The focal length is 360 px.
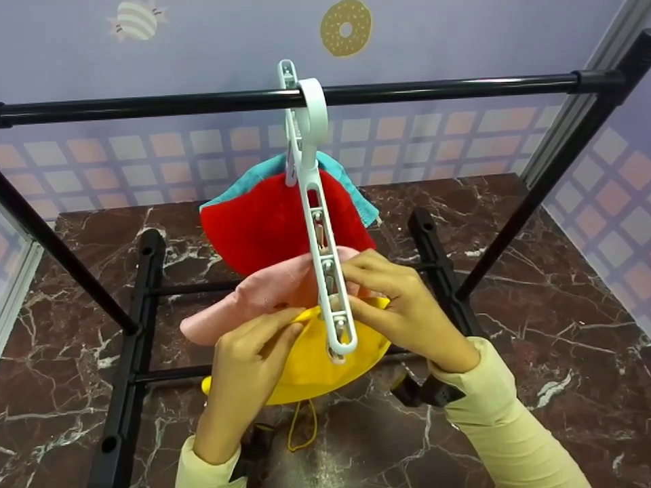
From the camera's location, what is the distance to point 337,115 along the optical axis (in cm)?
73.2

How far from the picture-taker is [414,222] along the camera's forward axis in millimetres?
768

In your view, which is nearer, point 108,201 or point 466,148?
point 108,201

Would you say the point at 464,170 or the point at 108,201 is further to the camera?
the point at 464,170

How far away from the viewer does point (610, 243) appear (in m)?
0.78

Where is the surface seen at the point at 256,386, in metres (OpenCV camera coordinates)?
(-0.064, 0.132, 0.323)

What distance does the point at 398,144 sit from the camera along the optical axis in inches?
32.17

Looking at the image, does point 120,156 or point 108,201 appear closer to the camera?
point 120,156

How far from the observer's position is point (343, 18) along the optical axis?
606mm

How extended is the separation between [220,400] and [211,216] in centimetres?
25.9

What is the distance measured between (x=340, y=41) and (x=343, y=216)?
33.3cm

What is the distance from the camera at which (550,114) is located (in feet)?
2.76

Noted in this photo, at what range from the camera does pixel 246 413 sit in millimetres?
320

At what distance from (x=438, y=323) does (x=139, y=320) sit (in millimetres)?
480

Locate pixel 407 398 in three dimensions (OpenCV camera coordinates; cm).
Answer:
(8.6, 16.1, 37.6)

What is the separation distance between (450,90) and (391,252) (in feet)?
1.46

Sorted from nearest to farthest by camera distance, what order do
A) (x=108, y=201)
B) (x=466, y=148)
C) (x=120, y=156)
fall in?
(x=120, y=156), (x=108, y=201), (x=466, y=148)

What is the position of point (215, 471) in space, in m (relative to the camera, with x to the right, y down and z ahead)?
(-0.100, 0.207, 0.312)

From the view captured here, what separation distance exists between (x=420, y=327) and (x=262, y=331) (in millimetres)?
143

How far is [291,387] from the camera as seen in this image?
1.327ft

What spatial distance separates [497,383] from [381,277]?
0.464ft

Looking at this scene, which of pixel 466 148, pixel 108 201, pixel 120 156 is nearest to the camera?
pixel 120 156

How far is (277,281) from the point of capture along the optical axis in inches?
15.67
